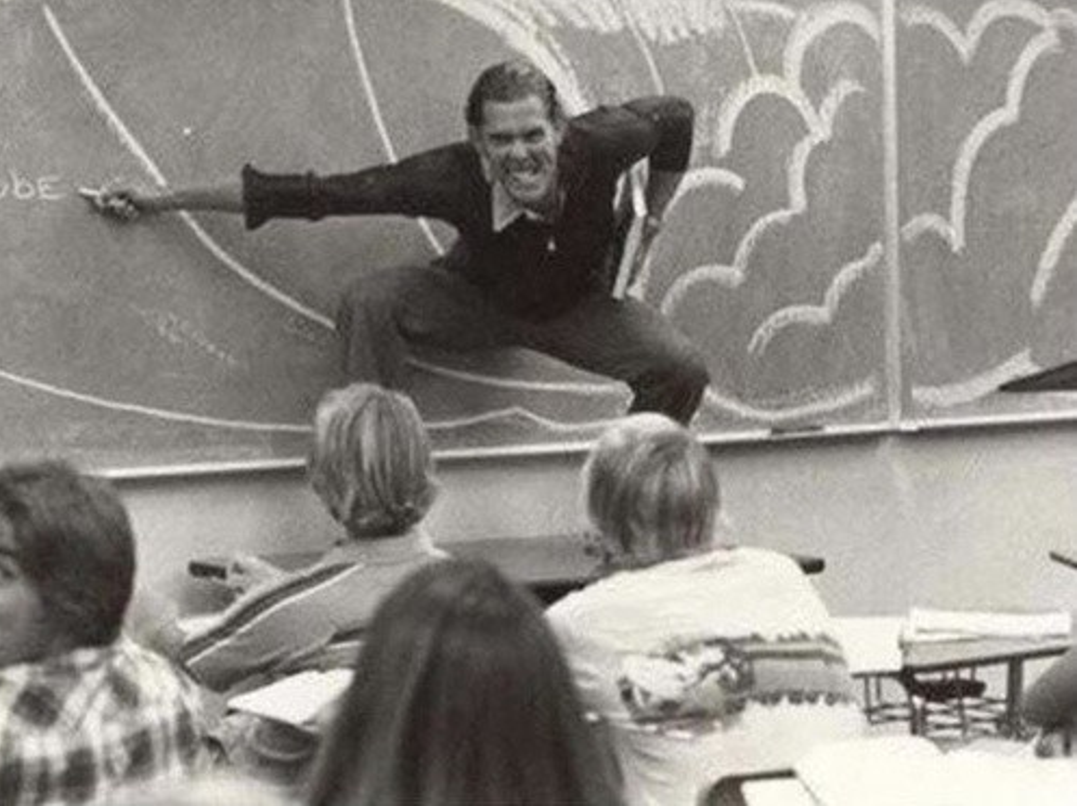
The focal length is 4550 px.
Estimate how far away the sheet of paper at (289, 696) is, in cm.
601.7
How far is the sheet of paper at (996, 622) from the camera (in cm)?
788.1
